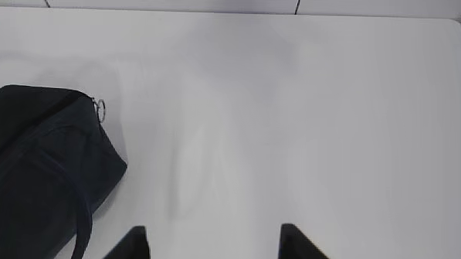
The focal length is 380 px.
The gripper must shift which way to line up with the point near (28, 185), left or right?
left

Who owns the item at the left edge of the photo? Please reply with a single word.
Unknown

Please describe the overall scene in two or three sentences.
The photo looks down on a smooth, pale surface that is mostly empty. A black fabric item with a strap and a small ring lies at the left edge. Two dark gripper tips are visible along the bottom edge.

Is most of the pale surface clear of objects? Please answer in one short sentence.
Yes, most of it is clear.

